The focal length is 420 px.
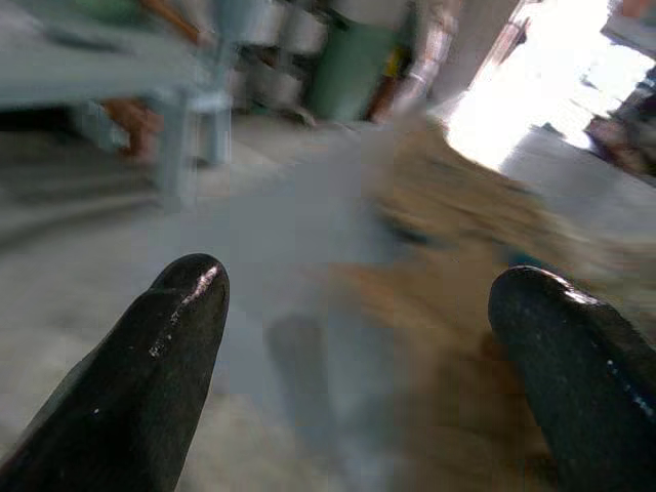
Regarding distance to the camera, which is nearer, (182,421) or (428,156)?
(182,421)

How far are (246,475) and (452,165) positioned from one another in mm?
791

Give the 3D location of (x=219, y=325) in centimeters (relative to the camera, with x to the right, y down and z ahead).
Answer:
(-2.5, 1.9, 9.7)

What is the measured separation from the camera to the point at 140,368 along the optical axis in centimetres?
6.1

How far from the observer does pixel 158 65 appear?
0.931 m

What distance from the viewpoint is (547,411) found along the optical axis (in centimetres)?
8.0

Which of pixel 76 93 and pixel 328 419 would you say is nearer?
pixel 328 419

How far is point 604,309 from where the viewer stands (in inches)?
3.00

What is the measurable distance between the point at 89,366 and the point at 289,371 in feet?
0.286

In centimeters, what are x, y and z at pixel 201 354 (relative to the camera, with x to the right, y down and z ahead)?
(-2.5, 2.2, 8.2)

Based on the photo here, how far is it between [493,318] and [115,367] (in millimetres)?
83

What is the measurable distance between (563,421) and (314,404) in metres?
0.079

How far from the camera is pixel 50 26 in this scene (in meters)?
0.876

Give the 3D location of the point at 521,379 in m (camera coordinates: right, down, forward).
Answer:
(0.042, 0.030, 0.090)

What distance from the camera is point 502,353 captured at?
0.351 ft

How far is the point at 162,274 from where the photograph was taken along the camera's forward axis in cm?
8.6

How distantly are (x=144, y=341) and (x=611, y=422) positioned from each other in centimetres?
7.4

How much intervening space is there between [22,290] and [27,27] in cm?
54.6

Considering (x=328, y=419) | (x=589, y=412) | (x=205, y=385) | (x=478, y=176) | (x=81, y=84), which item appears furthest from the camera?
(x=81, y=84)

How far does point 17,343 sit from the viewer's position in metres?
0.830

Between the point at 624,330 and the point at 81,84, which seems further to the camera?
the point at 81,84

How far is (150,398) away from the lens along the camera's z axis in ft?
0.198

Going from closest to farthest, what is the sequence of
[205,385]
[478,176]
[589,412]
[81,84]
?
[589,412] < [205,385] < [478,176] < [81,84]
